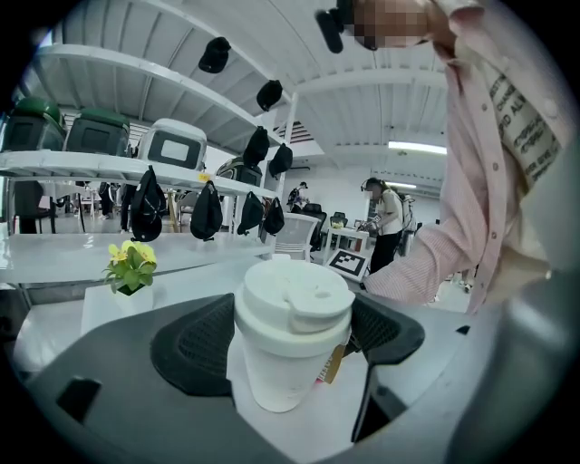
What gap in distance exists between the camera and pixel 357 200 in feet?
13.627

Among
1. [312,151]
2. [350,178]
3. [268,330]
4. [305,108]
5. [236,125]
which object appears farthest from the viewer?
[350,178]

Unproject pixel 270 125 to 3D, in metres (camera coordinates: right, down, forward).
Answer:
(-0.241, -1.112, 1.236)

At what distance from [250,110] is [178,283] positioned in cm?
153.0

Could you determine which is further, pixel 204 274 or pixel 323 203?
pixel 323 203

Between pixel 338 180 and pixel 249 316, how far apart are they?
484.6cm

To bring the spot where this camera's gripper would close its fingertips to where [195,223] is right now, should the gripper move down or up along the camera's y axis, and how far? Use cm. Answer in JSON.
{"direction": "up", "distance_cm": 8.3}

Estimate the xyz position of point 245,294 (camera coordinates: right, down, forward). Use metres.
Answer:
(-0.030, 0.041, 0.079)

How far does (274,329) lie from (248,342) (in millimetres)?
17

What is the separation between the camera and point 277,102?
0.931 m

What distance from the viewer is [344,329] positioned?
70 mm

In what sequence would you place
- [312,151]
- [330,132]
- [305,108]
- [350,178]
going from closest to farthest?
1. [305,108]
2. [330,132]
3. [312,151]
4. [350,178]

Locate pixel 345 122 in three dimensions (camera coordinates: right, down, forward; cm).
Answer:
(106.4, -218.8, 226.6)

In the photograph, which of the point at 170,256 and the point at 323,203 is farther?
the point at 323,203

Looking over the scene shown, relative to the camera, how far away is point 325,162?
4.297m

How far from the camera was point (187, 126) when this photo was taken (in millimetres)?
466

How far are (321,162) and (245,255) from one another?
447.3cm

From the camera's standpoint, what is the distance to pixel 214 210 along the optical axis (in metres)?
0.572

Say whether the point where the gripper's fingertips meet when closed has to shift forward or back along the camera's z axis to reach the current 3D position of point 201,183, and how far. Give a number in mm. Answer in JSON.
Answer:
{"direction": "forward", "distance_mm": 447}

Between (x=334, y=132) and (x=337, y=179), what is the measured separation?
1824 millimetres

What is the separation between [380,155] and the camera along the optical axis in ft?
10.111

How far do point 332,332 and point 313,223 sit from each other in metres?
1.246

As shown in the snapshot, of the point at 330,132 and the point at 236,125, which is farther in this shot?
the point at 330,132

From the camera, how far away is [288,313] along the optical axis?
0.252 feet

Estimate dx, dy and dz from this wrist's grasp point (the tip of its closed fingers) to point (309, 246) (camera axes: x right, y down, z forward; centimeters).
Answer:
(16.4, 12.5, 132.8)

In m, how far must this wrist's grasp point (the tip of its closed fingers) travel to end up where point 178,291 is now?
0.376

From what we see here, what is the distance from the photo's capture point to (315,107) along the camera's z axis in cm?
197.8
